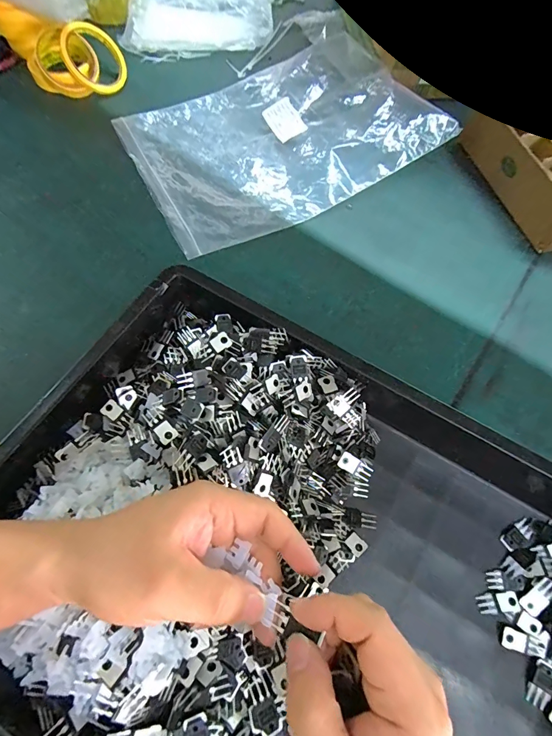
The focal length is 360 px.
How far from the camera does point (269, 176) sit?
53.9 centimetres

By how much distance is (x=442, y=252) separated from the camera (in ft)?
1.66

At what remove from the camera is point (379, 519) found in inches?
13.74

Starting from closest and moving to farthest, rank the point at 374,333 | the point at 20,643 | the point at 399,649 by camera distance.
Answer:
the point at 399,649
the point at 20,643
the point at 374,333

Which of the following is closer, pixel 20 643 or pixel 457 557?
pixel 20 643

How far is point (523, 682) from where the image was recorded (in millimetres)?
304

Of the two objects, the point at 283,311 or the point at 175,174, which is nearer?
the point at 283,311

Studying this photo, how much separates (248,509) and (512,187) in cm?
58.0

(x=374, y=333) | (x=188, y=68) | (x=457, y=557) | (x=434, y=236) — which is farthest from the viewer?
(x=188, y=68)

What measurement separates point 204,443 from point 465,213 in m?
0.50

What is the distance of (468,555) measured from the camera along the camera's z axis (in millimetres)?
343

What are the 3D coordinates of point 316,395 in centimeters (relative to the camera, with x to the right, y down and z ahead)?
(3.9, 2.6, 34.7)

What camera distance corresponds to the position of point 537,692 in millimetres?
302

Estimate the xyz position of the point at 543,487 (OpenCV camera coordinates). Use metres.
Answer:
(0.270, 0.121, 0.366)

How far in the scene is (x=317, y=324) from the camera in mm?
446

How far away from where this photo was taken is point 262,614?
0.20 m

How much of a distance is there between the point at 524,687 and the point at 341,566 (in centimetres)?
17.5

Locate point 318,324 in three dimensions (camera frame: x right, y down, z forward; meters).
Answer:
(0.053, -0.053, 0.446)

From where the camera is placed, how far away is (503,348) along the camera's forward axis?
43.5 cm

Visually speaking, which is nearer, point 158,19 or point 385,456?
point 385,456

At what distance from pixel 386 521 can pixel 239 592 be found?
0.668 ft

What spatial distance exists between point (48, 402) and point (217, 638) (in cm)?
23.6

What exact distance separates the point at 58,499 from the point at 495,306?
0.52 meters
